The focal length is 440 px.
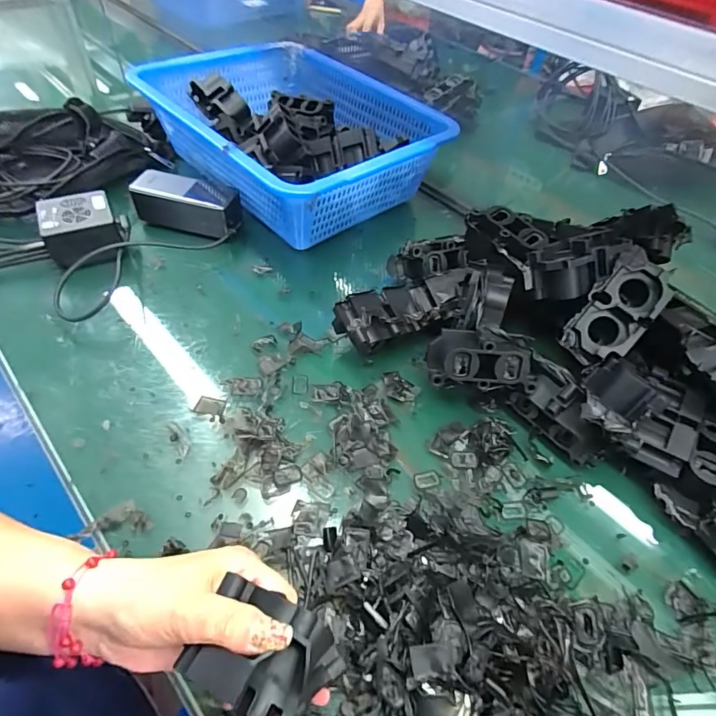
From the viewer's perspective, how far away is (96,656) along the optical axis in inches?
10.12

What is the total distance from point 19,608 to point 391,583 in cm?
22.9

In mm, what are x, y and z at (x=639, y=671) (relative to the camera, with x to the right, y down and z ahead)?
(204, 226, 320)

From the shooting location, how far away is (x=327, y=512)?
14.78 inches

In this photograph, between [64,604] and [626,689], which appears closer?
[64,604]

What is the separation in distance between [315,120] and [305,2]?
0.914 metres

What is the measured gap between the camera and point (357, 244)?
65.9 centimetres

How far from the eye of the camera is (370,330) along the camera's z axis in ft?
1.449

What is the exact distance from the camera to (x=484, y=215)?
19.10 inches

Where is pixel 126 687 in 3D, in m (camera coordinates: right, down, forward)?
(-0.191, 0.272, 0.375)

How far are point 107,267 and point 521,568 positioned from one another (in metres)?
0.550

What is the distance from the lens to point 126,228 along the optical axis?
0.572 metres

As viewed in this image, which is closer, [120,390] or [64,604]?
[64,604]

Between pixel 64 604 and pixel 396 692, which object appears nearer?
pixel 64 604

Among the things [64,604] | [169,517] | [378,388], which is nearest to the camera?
[64,604]

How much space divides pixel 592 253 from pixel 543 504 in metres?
0.237

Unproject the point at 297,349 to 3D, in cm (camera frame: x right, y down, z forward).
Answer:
(-6.6, -1.0, 48.2)

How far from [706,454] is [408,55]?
902 millimetres

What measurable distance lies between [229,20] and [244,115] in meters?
0.992

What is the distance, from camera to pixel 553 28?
1.167 ft

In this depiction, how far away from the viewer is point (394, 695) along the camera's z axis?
29.1cm

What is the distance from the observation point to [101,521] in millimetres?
356

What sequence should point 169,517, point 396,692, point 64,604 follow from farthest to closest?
point 169,517, point 396,692, point 64,604
